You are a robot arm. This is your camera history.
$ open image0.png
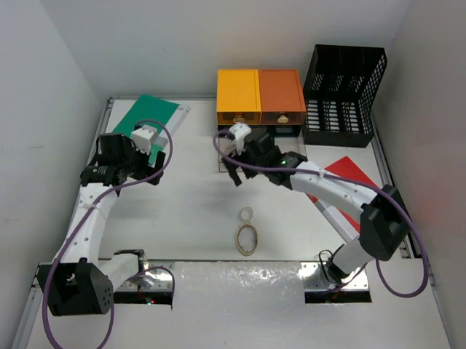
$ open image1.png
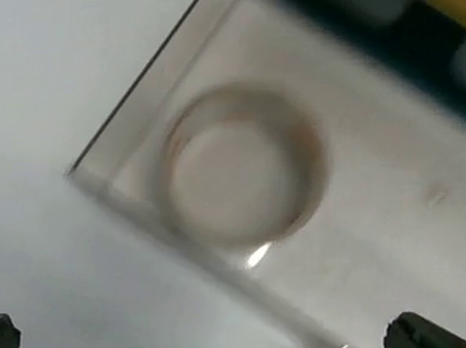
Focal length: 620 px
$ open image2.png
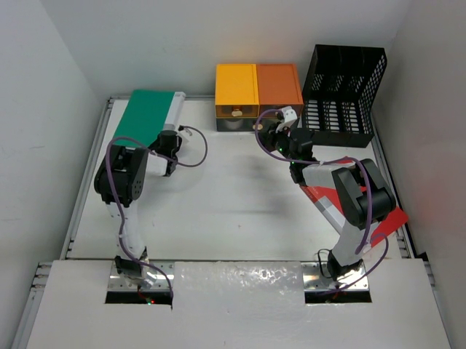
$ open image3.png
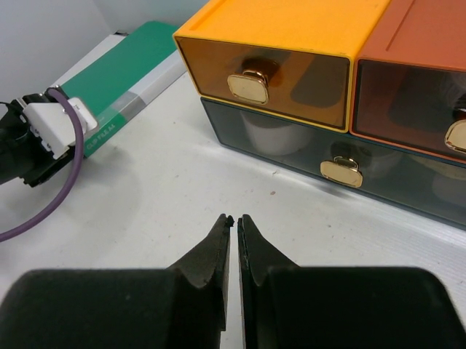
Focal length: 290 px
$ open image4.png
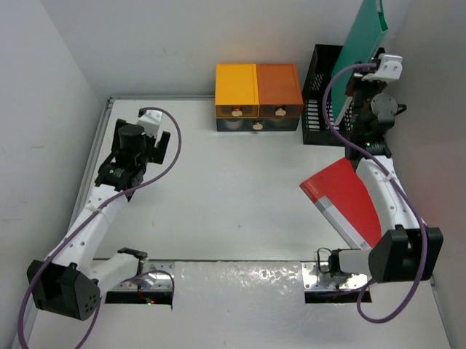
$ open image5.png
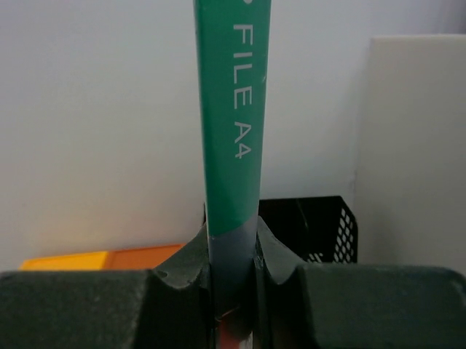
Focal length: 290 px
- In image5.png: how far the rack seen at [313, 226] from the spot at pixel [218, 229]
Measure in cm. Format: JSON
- {"result_cm": 49.2}
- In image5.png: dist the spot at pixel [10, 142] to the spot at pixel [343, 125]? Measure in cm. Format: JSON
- {"result_cm": 59.3}
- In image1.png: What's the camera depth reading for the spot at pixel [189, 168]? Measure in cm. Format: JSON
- {"result_cm": 35.5}
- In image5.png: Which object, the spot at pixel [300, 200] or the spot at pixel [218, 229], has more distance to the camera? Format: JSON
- {"result": "spot at pixel [300, 200]"}
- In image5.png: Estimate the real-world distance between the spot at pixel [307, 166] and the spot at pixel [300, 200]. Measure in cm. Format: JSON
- {"result_cm": 7.8}
